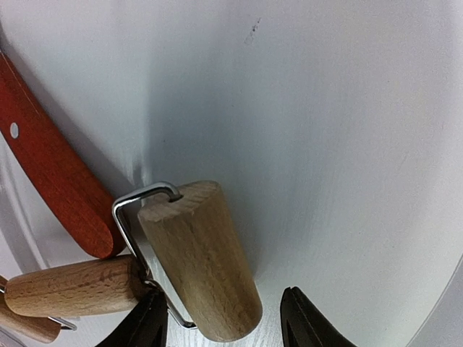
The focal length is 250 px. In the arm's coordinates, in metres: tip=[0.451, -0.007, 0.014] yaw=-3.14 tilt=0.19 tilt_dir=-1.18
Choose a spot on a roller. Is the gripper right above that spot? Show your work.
Roller: at (199, 261)
Going straight down, the gripper lands at: (231, 298)
Gap right in the picture ≈ -0.010 m
Gap up in the picture ≈ 0.027 m
Picture right, in the arm's axes = (cos(yaw), sin(yaw)) = (cos(-3.14), sin(-3.14)) = (-1.000, -0.002)
Picture up, in the arm's axes = (-sin(yaw), cos(yaw)) = (0.002, -1.000)
Move = gap right * picture right + gap up * picture up = -0.010 * (-1.000, -0.002) + 0.027 * (0.002, -1.000) = (0.010, -0.027) m
New position = tip + move = (0.451, -0.007) + (0.010, -0.027) = (0.461, -0.034) m
Length of the move = sqrt(0.010^2 + (-0.027)^2) = 0.029 m
Lined up (within 0.02 m)? 0.029 >= 0.02, so no
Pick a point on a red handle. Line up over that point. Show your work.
Red handle: at (54, 174)
Going straight down, the gripper lands at: (231, 298)
Gap right in the picture ≈ -0.073 m
Gap up in the picture ≈ 0.052 m
Picture right, in the arm's axes = (cos(yaw), sin(yaw)) = (cos(-3.14), sin(-3.14)) = (-1.000, -0.002)
Picture up, in the arm's axes = (-sin(yaw), cos(yaw)) = (0.002, -1.000)
Move = gap right * picture right + gap up * picture up = -0.073 * (-1.000, -0.002) + 0.052 * (0.002, -1.000) = (0.073, -0.052) m
New position = tip + move = (0.451, -0.007) + (0.073, -0.052) = (0.524, -0.059) m
Length of the move = sqrt(0.073^2 + (-0.052)^2) = 0.090 m
Lined up before the move (within 0.02 m)? 0.090 >= 0.02, so no
